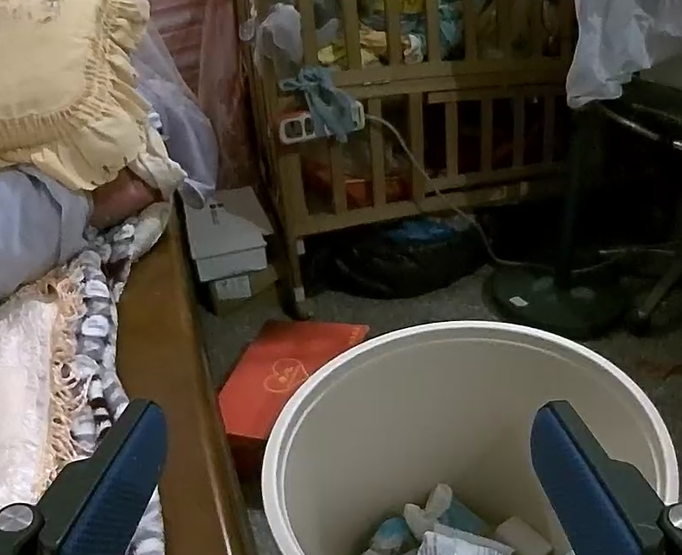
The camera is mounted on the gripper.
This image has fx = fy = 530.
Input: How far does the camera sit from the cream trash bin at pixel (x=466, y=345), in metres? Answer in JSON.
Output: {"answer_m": 0.421}
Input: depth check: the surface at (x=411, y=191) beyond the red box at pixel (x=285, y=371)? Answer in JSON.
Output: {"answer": true}
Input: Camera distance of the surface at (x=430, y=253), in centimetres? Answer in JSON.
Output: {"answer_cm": 122.3}
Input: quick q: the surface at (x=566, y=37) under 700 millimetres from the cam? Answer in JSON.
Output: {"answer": false}
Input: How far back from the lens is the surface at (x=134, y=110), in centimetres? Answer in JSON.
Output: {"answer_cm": 57.6}
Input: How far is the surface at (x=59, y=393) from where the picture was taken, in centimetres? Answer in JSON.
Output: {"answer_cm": 36.9}
